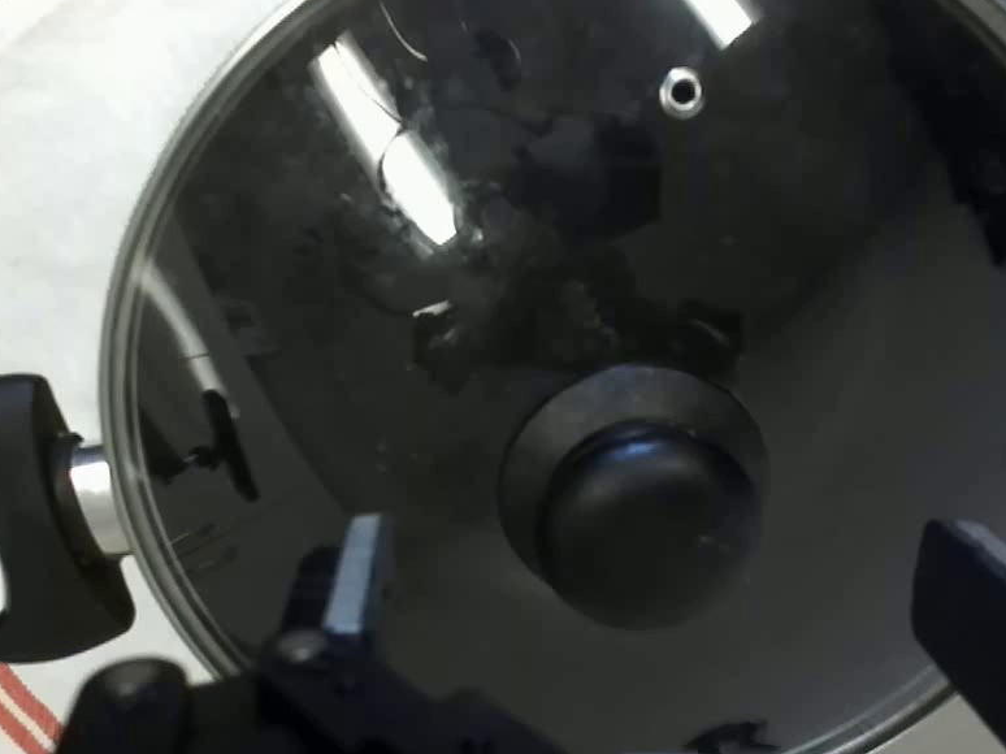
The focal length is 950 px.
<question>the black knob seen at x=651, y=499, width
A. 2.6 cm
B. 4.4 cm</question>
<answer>B</answer>
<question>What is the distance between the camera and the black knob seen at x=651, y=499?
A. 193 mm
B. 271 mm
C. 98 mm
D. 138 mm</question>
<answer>A</answer>
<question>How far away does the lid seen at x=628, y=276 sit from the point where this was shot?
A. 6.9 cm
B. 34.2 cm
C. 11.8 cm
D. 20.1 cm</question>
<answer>D</answer>
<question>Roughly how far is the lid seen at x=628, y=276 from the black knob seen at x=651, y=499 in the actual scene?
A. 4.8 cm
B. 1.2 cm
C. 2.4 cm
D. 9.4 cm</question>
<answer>A</answer>
